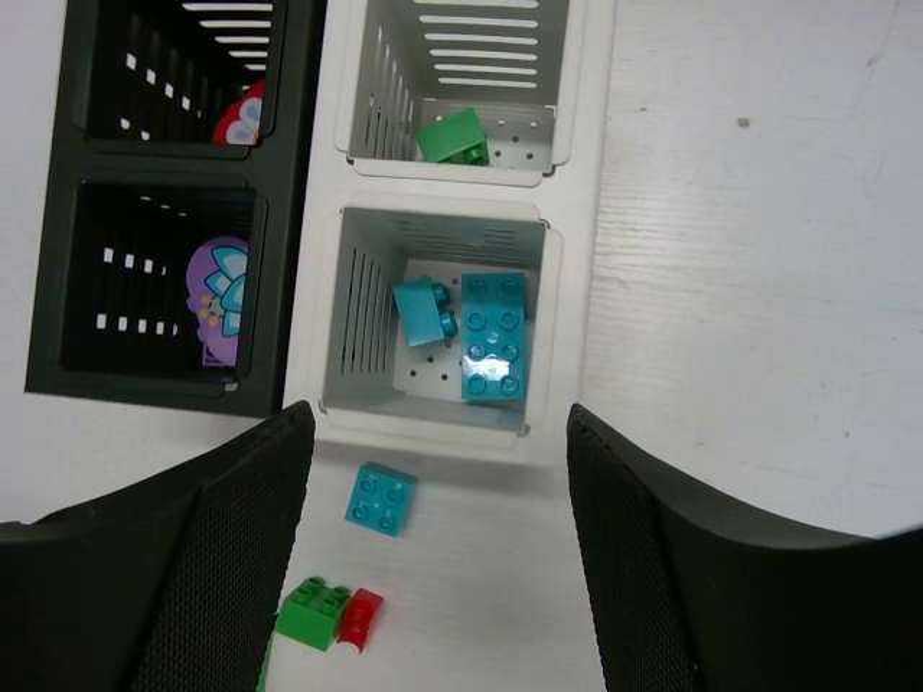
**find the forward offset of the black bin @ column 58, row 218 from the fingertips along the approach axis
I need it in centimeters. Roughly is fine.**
10cm more.

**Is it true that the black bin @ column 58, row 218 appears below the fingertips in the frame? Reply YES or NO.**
NO.

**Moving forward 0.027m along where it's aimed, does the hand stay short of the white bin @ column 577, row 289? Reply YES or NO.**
YES

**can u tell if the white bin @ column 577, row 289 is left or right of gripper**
Going by the photo, right.

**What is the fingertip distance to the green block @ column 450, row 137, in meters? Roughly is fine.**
The gap is 0.18m.

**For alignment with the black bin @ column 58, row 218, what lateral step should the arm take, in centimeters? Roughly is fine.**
16cm to the left, approximately.

